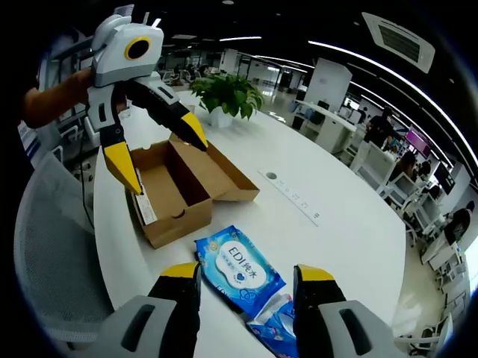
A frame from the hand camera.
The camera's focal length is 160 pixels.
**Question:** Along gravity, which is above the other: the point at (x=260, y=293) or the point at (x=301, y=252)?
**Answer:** point at (x=260, y=293)

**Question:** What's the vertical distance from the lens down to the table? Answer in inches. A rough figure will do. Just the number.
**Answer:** 13

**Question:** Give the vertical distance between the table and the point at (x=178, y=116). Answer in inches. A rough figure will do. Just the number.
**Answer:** 11

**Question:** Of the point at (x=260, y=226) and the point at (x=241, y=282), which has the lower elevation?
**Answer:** point at (x=260, y=226)

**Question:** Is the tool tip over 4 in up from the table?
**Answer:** Yes.

